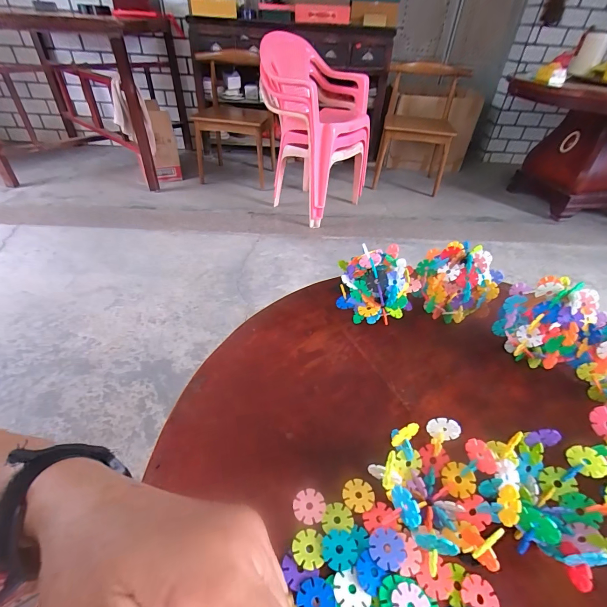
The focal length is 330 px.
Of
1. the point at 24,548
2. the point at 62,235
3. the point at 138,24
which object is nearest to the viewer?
the point at 24,548

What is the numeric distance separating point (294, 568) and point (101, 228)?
177.4 centimetres

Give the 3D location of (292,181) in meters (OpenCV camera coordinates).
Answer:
(-0.076, -0.809, 2.189)

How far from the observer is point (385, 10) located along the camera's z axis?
194.9cm

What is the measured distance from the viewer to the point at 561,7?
191.5 cm

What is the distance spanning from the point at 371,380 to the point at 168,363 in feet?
2.798

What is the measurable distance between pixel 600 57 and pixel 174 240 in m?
2.299

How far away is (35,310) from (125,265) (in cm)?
37.3

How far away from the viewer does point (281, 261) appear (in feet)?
5.127

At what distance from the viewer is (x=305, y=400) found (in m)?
0.427

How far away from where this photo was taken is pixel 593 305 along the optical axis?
0.420 m

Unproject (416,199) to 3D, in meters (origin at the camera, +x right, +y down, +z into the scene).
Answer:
(0.700, -0.648, 2.051)

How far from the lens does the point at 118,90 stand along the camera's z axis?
5.407ft

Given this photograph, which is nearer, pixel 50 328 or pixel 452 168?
pixel 50 328

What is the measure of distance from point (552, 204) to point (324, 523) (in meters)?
2.234

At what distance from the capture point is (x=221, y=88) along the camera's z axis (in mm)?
2202

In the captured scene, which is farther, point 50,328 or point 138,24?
point 138,24

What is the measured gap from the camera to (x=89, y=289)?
1338 mm

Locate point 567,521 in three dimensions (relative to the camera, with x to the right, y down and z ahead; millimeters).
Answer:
(250, 207, 313)

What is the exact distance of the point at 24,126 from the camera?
203.3 cm

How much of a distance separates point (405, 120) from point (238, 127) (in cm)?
113.7

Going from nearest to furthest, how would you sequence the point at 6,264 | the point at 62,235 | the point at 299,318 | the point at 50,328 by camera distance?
the point at 299,318 → the point at 50,328 → the point at 6,264 → the point at 62,235

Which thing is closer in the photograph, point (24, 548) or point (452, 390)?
point (24, 548)
